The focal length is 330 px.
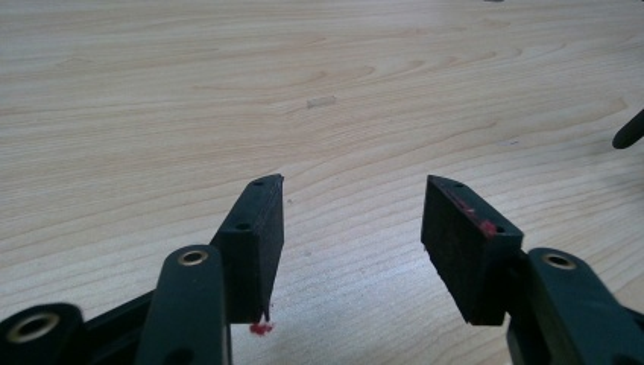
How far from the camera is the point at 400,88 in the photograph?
0.25 meters

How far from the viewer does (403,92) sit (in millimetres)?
250

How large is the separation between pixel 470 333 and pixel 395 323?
29 mm

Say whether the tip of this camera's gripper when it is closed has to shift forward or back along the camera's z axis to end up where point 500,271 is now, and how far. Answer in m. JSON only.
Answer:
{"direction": "back", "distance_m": 0.042}

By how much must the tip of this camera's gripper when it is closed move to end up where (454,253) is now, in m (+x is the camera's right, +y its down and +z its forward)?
(0.024, 0.010, -0.030)

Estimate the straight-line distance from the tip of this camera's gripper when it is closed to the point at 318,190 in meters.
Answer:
0.06

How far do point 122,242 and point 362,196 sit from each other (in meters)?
0.11

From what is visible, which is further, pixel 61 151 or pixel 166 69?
pixel 166 69

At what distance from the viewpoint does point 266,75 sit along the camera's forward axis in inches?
9.90

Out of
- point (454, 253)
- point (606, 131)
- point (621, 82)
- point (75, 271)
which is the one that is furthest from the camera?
point (621, 82)

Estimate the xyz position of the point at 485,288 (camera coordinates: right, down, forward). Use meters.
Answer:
(0.036, 0.023, 0.073)

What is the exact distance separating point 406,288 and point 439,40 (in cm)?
27.4

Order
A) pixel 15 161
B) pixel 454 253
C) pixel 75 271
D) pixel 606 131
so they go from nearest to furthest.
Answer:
pixel 454 253, pixel 75 271, pixel 15 161, pixel 606 131

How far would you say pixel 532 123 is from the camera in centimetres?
23.4

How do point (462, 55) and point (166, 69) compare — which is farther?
point (462, 55)

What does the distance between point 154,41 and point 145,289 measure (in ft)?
0.75

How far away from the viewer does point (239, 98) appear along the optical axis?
0.744ft

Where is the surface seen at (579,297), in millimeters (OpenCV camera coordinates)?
(43, 19, 55)

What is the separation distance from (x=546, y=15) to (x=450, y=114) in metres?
0.30

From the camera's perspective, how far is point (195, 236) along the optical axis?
5.82 inches

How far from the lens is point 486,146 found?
0.21m

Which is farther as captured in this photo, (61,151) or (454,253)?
(61,151)

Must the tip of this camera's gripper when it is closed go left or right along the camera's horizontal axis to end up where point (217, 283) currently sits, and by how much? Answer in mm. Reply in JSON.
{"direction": "left", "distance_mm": 29}

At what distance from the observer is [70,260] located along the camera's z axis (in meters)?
0.14

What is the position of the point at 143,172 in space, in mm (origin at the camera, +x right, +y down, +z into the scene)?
(-94, -5, 172)

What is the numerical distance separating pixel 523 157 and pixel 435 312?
0.13m

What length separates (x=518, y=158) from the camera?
20.4 centimetres
